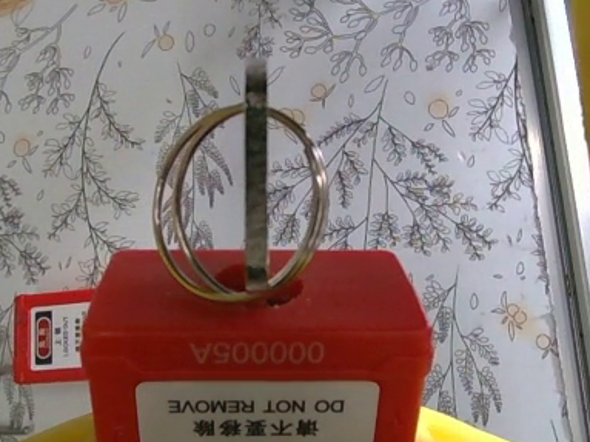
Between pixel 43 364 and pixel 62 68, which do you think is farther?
pixel 62 68

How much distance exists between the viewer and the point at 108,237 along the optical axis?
0.277 m

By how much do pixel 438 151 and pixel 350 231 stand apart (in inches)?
2.08

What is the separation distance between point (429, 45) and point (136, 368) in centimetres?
25.2

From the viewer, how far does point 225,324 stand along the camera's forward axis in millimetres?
63

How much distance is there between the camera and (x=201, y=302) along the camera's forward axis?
0.220 feet

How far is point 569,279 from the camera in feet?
0.827

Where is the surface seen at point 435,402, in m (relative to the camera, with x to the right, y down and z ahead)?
(0.057, 0.074, 0.249)

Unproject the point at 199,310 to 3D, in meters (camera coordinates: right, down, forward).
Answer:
(-0.011, 0.010, 0.066)

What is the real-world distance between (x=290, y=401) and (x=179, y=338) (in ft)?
0.047

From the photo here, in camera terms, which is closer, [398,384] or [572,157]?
[398,384]

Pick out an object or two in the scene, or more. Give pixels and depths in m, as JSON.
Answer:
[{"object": "bench", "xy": [396, 83], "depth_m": 0.280}]

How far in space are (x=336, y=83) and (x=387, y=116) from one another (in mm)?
28

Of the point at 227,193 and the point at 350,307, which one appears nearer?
the point at 350,307

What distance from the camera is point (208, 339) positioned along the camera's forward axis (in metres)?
0.062

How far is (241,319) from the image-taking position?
0.064m

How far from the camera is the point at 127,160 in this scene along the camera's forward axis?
28.4cm

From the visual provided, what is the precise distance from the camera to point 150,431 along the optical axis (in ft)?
0.218
